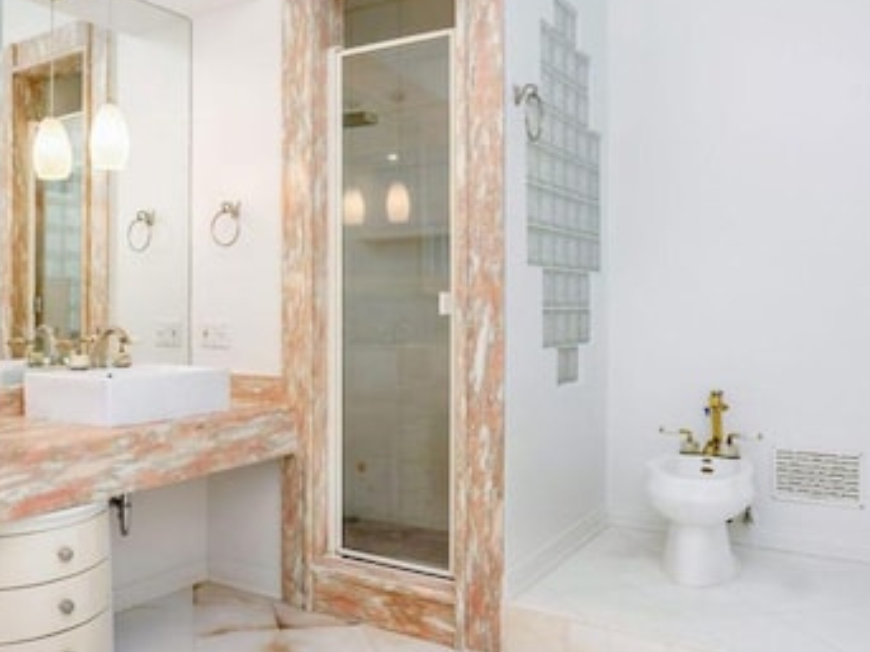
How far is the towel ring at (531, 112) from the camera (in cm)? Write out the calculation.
Edge pixels: (519, 84), (540, 140)
True size ≈ 20.7 cm
Size in pixels = √((540 - 519)² + (140 - 84)²) = 60 px
Focal length ≈ 830 px
Depth = focal length · true size / size in pixels = 830 · 20.7 / 60 = 286.4 cm
